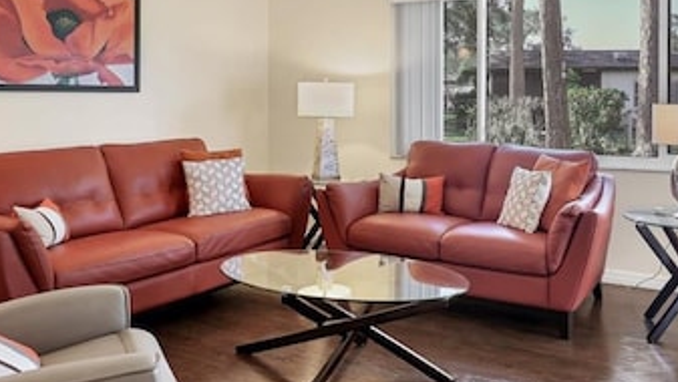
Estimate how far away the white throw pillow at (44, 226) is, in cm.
342.2
